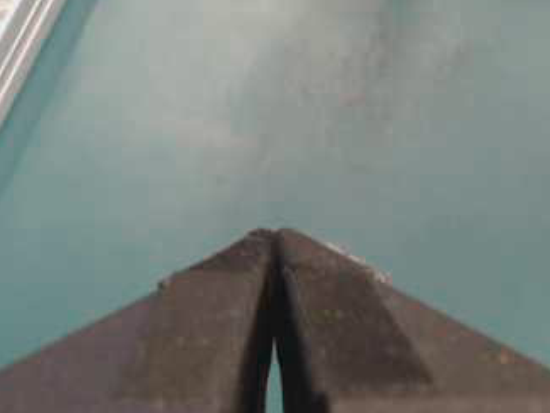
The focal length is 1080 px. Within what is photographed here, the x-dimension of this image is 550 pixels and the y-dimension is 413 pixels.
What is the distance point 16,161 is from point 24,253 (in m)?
0.029

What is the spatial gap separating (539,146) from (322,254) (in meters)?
0.196

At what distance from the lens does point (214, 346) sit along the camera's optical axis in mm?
97

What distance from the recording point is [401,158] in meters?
0.308

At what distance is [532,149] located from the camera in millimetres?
314

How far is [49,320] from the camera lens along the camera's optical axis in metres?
0.271

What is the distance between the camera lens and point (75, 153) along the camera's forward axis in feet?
0.978

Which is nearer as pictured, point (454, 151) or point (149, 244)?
point (149, 244)

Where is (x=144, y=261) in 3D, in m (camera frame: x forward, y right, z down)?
(0.283, -0.034, 0.014)

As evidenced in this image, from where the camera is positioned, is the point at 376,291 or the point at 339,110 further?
the point at 339,110

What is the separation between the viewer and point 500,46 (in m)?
0.333

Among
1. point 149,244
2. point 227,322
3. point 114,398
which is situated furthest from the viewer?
point 149,244

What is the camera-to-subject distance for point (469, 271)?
291 millimetres

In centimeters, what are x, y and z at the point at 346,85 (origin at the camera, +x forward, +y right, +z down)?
(31.9, 2.1, -3.6)

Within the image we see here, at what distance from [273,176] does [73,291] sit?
64mm

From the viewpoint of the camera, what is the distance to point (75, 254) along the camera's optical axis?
0.924 ft

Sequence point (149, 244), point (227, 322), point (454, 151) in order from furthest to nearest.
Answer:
point (454, 151), point (149, 244), point (227, 322)

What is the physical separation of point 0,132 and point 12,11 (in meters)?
0.034

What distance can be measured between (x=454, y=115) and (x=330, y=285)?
0.208 meters

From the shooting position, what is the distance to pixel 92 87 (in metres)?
0.310

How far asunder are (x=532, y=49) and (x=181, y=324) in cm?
25.4

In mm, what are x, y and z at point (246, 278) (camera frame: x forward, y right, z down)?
(118, -3, 8)

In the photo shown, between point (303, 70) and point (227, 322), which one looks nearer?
point (227, 322)
